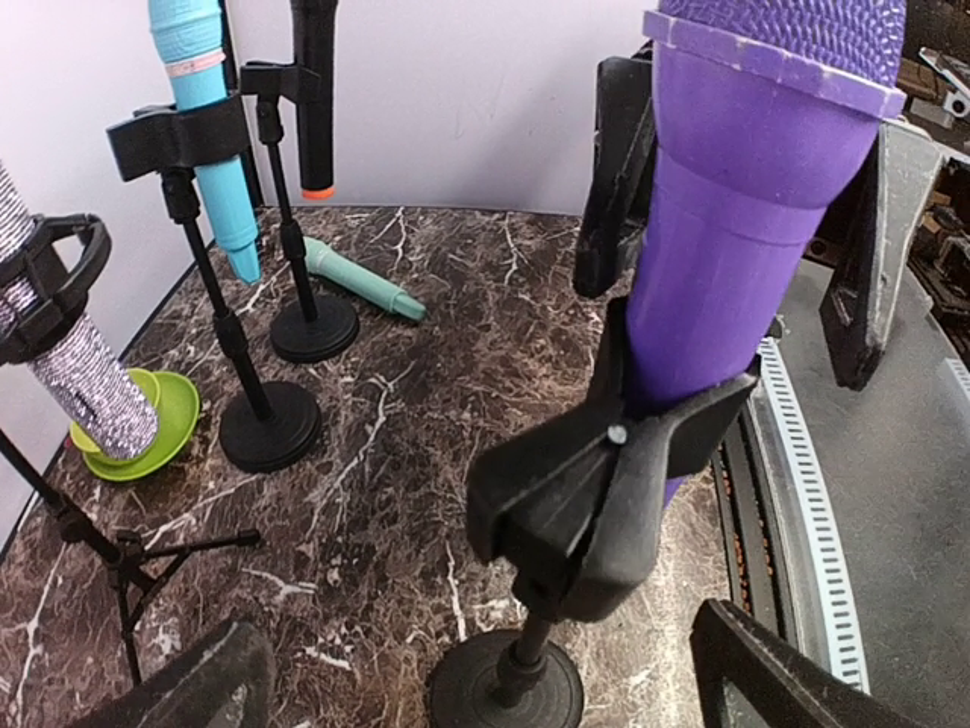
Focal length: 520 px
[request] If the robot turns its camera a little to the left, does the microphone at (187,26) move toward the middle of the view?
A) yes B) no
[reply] A)
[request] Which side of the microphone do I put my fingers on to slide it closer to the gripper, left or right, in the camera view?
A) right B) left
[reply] B)
